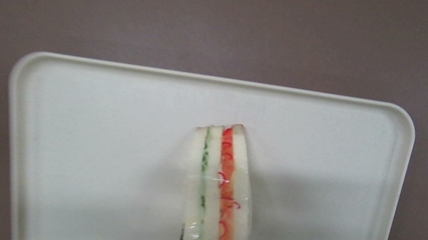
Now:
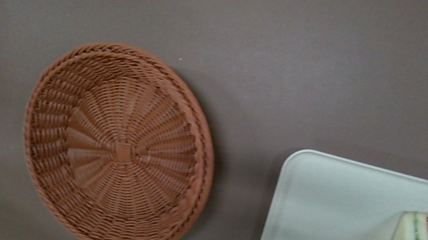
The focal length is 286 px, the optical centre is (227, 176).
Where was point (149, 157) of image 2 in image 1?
out of view
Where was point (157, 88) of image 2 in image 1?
out of view
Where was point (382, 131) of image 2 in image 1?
[142, 15]
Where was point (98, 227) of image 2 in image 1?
out of view
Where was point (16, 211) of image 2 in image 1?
out of view
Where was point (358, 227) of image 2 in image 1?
[145, 161]
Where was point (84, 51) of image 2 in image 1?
out of view
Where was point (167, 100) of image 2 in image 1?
out of view
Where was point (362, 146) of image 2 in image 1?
[122, 40]
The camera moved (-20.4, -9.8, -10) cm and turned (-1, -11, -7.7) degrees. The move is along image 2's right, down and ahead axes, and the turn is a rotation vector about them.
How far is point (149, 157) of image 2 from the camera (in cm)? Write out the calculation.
Match in image 1: out of view, so can't triangulate
Depth by eye ~ 42.5 cm
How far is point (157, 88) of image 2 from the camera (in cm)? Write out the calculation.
Match in image 1: out of view, so can't triangulate
Depth by eye ~ 39.6 cm
